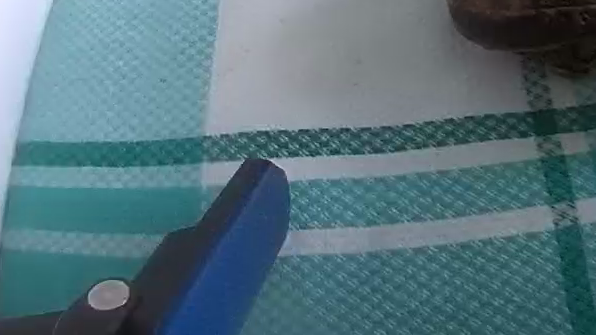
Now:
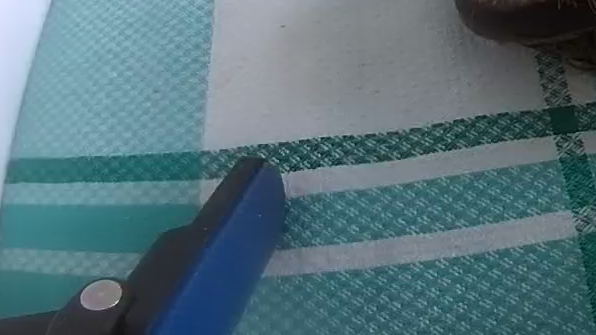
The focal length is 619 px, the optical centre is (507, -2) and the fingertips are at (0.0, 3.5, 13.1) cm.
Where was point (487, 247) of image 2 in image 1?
[472, 236]
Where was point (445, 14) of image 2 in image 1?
[438, 18]
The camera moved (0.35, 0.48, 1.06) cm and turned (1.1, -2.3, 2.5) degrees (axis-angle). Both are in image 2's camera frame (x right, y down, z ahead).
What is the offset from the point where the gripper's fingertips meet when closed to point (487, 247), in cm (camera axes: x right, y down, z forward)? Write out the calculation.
In image 1: (472, 236)
Lens distortion: significant, but it mostly cancels in the depth
Without the rotation = (472, 236) rotated by (-1.1, 2.3, -2.5) degrees = (507, 250)
Parallax in x = 507 - 487 = 20 px
Pixels from centre = 507 - 507 = 0 px
Depth = (focal length * move right - pixels from centre * move ahead) / parallax = (619 * 0.35 - 0 * 1.06) / 20 = (216.65 - 0) / 20 = 216.65 / 20 = 10.8 cm
Right of the camera ~ -0.4 cm
Down from the camera ~ 4.6 cm
From the fingertips = (right, down, depth) - fingertips = (-0.4, 4.6, 10.8) - (0.0, 3.5, 13.1) = (-0.4, 1.1, -2.3) cm
Is that point where the fingertips would close? yes
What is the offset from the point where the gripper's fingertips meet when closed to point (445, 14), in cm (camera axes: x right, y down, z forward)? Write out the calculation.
In image 1: (438, 18)
Lens distortion: small
Without the rotation = (438, 18) rotated by (-1.1, 2.3, -2.5) degrees = (464, 32)
Parallax in x = 464 - 445 = 19 px
Pixels from centre = 464 - 507 = -43 px
Depth = (focal length * move right - pixels from centre * move ahead) / parallax = (619 * 0.35 - (-43) * 1.06) / 19 = (216.65 - (-45.58)) / 19 = 262.23 / 19 = 13.8 cm
Right of the camera = (x - centre x) * depth / focal length = (445 - 507) * 13.8 / 619 = -1.4 cm
Down from the camera = (y - centre y) * depth / focal length = (14 - (-2)) * 13.8 / 619 = 0.4 cm
From the fingertips = (right, down, depth) - fingertips = (-1.4, 0.4, 13.8) - (0.0, 3.5, 13.1) = (-1.4, -3.1, 0.7) cm
Is that point where the fingertips would close? no
